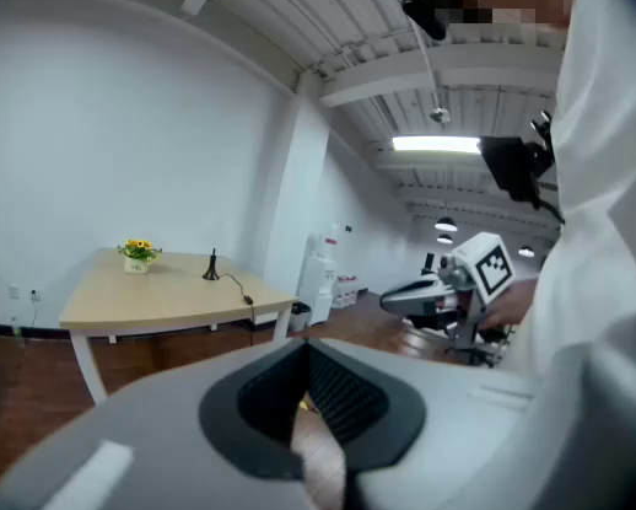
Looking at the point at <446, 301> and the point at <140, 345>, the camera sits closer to the point at <446, 301>.
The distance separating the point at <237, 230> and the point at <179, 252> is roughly 0.54 m.
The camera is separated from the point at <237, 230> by 1.56 m.
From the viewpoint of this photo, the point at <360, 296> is 3.86 m away.
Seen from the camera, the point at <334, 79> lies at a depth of 1.53 m.
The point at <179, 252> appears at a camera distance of 1.19 m.
